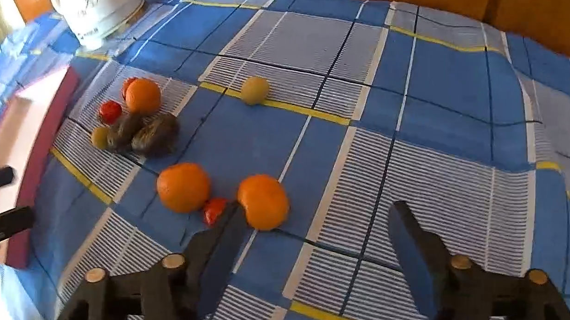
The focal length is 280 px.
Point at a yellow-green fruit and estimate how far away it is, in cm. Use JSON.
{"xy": [253, 91], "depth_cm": 25.5}
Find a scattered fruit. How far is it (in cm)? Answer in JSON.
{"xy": [264, 199], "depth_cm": 18.0}
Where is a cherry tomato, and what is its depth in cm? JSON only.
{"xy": [110, 110], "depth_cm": 24.6}
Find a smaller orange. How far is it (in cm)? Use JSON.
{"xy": [143, 93], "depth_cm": 24.2}
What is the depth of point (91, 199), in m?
0.200
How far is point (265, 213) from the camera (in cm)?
17.9
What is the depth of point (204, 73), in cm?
29.6
